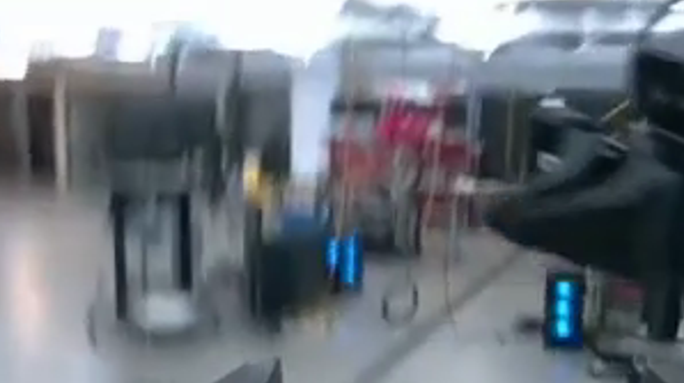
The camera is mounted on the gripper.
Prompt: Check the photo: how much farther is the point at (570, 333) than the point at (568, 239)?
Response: 12.4 ft.

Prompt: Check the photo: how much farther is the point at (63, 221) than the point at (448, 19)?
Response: 3.2 ft.

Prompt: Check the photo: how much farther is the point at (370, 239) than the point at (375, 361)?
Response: 4.9 ft.

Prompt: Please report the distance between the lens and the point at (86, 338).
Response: 14.8 ft.

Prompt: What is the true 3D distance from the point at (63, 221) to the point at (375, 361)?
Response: 9.7 ft.

